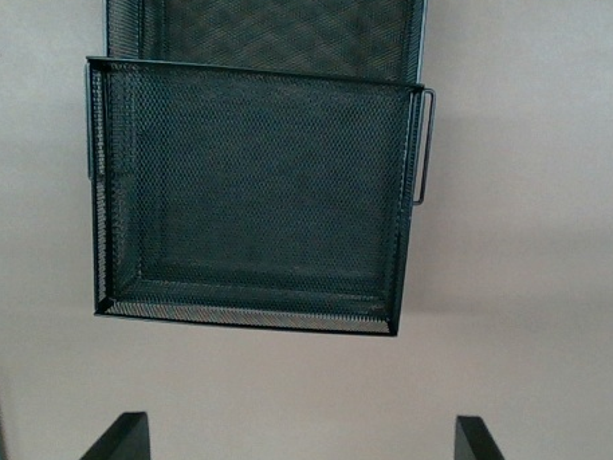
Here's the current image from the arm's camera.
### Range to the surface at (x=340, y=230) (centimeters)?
approx. 53.9 cm

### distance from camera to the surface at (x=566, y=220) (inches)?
approx. 20.9 in

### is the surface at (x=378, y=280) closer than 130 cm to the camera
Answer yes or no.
yes

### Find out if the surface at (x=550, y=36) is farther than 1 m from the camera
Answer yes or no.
no

